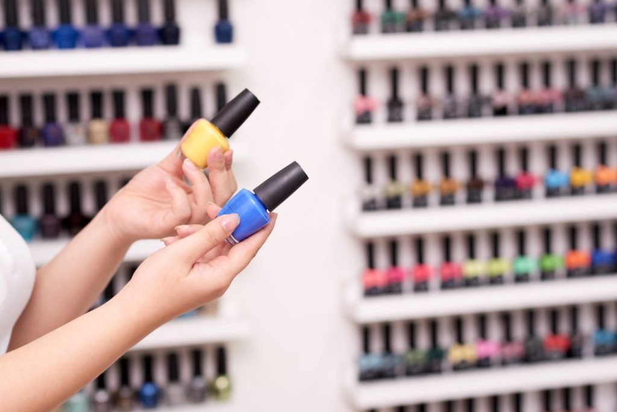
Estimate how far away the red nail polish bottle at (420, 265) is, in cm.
246.4
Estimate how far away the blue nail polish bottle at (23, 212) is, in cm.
234.2
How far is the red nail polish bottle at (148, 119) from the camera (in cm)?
235.1
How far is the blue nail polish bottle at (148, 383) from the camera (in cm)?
239.9
